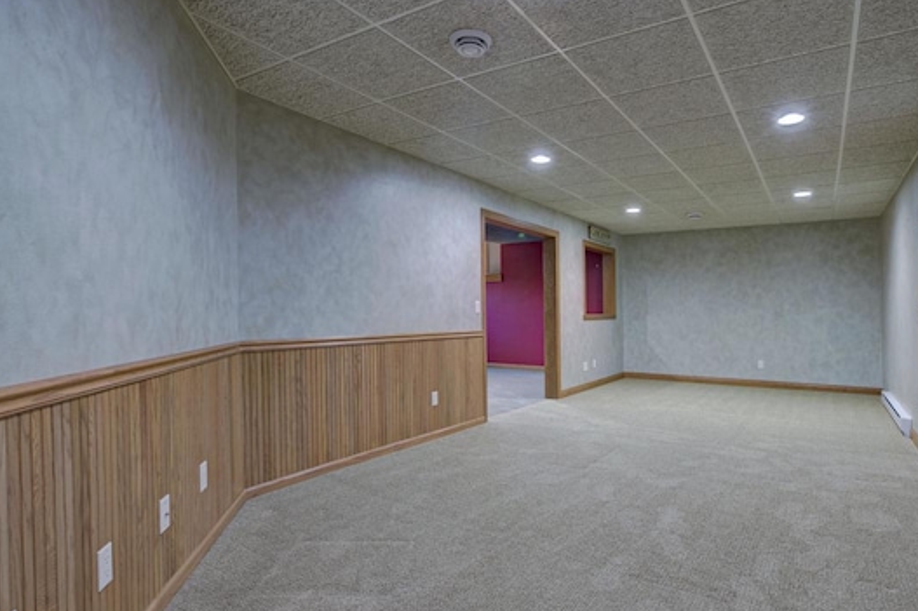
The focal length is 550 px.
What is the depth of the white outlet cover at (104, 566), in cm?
165.6
